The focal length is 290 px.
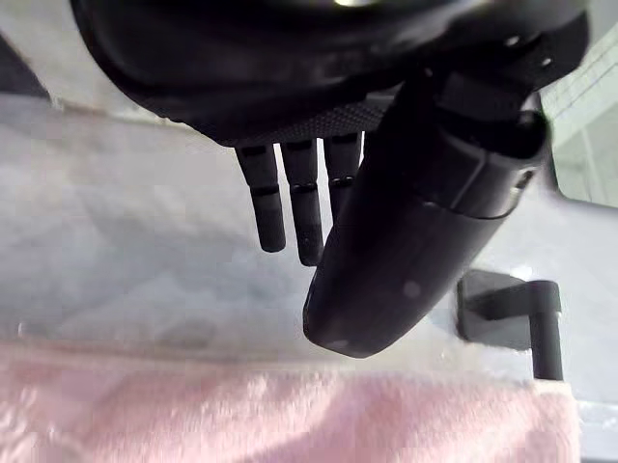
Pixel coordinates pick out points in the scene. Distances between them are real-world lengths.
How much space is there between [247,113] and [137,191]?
21.1cm

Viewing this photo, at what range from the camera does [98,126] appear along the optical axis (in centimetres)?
24.3

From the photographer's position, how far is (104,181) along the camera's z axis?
227 mm

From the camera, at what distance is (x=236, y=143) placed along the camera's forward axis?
81 millimetres

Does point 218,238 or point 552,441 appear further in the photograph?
point 218,238

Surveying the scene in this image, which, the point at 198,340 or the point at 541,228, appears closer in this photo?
the point at 198,340

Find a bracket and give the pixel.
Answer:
[510, 310]

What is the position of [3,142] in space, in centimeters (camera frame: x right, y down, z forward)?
(-25.0, -7.9, 22.4)

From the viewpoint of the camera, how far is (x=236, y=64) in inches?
1.88

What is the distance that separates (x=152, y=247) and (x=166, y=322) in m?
0.06

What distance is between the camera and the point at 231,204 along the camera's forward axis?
24.1 cm

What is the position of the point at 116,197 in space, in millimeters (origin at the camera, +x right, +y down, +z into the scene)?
(-158, -35, 224)

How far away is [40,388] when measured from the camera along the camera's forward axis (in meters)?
0.14

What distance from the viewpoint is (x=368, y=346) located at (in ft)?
0.26

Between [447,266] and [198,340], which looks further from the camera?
[198,340]

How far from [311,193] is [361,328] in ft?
0.26

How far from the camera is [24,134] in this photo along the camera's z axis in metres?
0.23

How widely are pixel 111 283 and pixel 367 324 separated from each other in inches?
8.03
